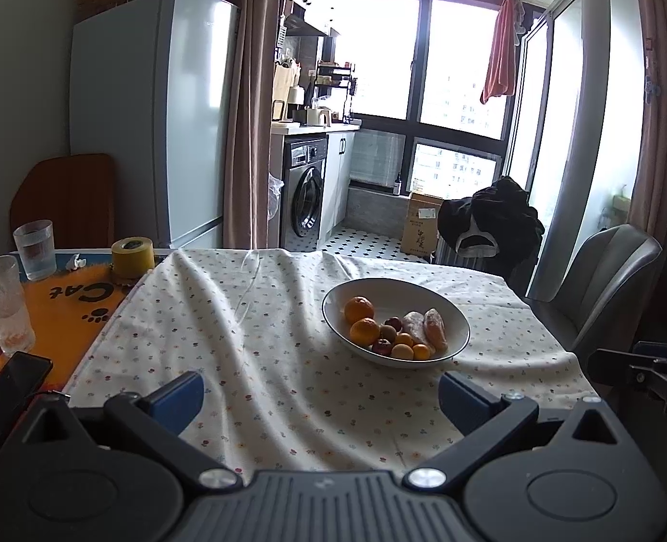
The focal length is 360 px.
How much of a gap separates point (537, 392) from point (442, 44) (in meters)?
2.881

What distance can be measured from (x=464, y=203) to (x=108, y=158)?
137.2cm

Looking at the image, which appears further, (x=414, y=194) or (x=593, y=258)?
(x=414, y=194)

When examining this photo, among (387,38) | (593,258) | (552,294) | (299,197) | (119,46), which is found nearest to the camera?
(119,46)

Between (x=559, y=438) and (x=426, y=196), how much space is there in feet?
9.281

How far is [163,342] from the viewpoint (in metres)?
0.422

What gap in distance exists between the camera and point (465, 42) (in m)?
2.306

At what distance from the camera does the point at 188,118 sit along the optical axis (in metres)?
1.018

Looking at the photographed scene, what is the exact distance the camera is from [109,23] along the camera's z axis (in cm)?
80.8

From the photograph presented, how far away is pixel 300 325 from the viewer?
489mm

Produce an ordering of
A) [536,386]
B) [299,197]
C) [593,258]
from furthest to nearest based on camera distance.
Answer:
[299,197] → [593,258] → [536,386]

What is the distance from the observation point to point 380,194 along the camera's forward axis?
2953 millimetres

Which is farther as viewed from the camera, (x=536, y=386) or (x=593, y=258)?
(x=593, y=258)

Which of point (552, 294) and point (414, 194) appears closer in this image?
point (552, 294)

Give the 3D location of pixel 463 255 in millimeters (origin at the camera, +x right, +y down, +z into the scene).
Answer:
(535, -69, 1403)

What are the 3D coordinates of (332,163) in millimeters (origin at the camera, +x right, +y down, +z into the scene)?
(-7, -766, 2479)

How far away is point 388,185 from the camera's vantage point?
10.021 ft

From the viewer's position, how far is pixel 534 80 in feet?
6.124

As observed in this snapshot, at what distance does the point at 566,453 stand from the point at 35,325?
0.610m

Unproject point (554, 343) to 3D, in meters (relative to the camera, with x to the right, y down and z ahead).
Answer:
(0.380, 0.118, 0.519)

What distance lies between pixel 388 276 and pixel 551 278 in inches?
41.99

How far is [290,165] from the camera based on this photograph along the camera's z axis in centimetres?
181.5

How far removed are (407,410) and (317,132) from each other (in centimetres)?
192.9
